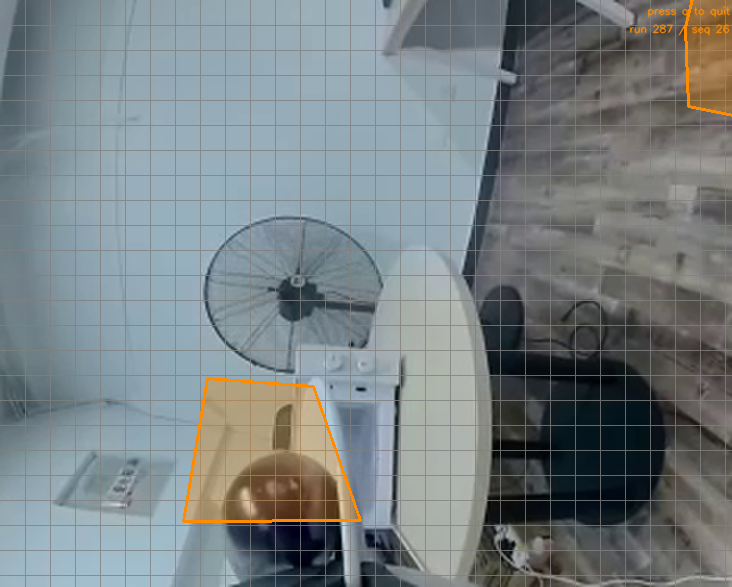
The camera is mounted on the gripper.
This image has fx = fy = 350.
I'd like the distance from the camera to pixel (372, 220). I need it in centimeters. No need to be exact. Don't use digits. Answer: Two hundred two centimetres
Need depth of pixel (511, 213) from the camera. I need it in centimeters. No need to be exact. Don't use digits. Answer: One hundred eighty-one centimetres
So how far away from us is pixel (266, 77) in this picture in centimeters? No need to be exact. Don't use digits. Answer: One hundred eighty-two centimetres
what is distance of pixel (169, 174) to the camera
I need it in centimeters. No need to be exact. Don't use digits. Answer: One hundred eighty-three centimetres
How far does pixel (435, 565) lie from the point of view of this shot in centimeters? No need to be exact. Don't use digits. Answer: Forty-five centimetres
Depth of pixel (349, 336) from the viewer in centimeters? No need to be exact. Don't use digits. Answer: One hundred sixty-six centimetres
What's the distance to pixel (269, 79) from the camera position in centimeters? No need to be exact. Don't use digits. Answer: One hundred eighty-two centimetres
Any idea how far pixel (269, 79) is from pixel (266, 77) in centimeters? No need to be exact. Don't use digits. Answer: Two centimetres
